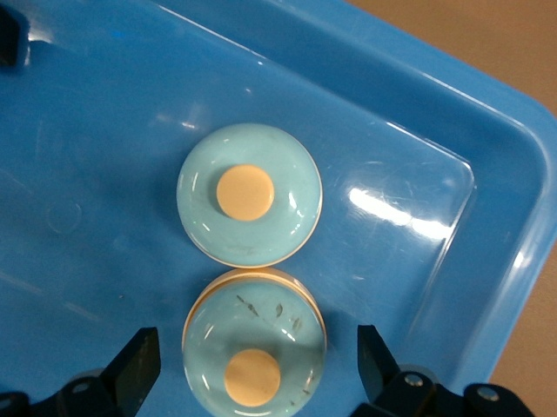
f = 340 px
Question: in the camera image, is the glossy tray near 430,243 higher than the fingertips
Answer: Yes.

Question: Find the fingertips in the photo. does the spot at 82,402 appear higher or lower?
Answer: The spot at 82,402 is lower in the photo.

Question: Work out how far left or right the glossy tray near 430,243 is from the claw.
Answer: Around 3.3 inches right.

